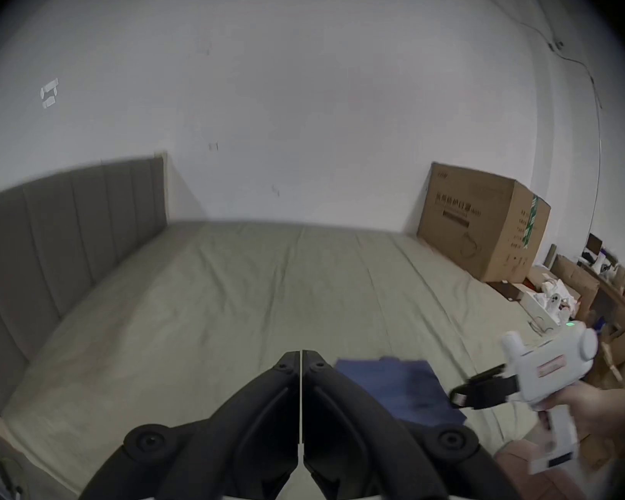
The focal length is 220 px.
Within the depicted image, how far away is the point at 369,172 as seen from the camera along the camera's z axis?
1115 millimetres

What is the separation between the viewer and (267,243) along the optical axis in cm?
97.2

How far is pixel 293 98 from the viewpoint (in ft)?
2.96

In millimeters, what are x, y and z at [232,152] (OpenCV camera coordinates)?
(-385, -487, 965)

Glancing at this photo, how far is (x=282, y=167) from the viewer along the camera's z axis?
1040mm

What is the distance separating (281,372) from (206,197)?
113.7 centimetres

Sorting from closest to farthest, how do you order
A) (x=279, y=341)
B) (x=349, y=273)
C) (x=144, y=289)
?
(x=279, y=341) < (x=144, y=289) < (x=349, y=273)

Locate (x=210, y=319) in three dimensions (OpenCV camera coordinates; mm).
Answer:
(-255, 174, 489)

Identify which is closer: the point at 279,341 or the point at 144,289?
the point at 279,341

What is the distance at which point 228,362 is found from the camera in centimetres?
38.5

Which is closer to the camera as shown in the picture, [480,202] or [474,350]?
[474,350]

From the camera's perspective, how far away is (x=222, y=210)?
1.07m

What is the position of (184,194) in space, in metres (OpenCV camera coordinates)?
(-0.667, -0.301, 0.997)

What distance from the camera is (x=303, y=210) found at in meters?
1.15

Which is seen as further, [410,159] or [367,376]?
[410,159]

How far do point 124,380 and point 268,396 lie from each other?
0.46 m

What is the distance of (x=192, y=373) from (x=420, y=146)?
142.6 centimetres

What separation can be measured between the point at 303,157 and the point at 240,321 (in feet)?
2.77

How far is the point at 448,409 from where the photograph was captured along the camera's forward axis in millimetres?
311

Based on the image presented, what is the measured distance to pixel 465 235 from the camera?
1.10 meters

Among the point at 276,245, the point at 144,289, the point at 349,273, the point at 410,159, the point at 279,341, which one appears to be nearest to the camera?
the point at 279,341

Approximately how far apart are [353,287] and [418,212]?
2.760 ft

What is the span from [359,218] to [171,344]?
1.08 meters
